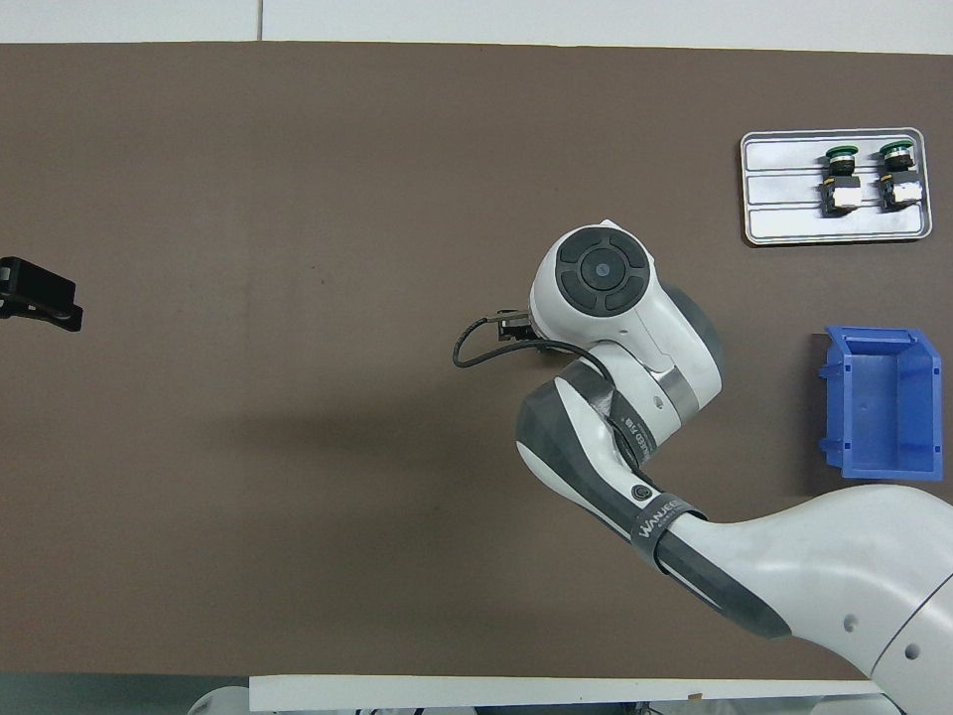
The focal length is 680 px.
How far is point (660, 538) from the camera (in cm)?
44.5
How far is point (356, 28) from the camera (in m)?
0.887
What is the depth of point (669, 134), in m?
0.880
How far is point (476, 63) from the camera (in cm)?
88.2
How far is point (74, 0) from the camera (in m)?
0.893
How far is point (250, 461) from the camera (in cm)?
83.8
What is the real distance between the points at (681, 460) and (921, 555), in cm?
47.9
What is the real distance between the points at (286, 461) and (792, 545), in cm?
64.2
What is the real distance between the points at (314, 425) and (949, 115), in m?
0.904
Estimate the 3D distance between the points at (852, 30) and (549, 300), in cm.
67.1
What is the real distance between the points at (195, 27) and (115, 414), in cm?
51.0
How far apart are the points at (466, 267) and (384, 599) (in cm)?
41.9
